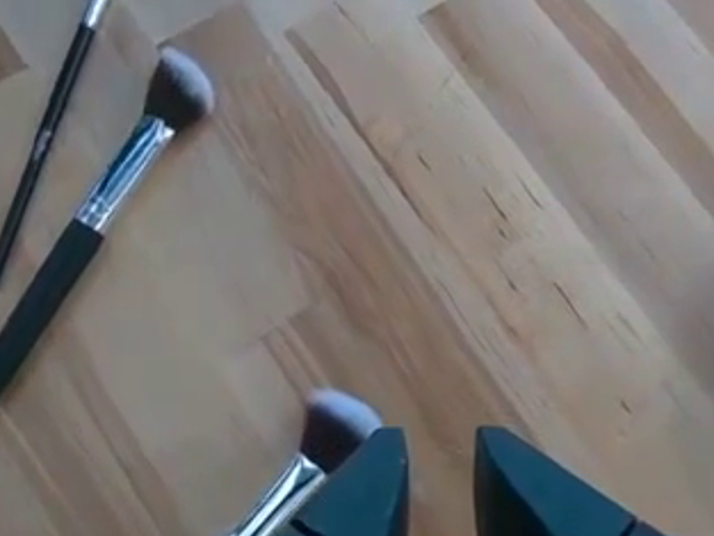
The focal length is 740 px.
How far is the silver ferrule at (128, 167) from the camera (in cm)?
26.0
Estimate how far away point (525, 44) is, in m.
0.281
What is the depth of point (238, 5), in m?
0.281
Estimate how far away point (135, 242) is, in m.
0.258
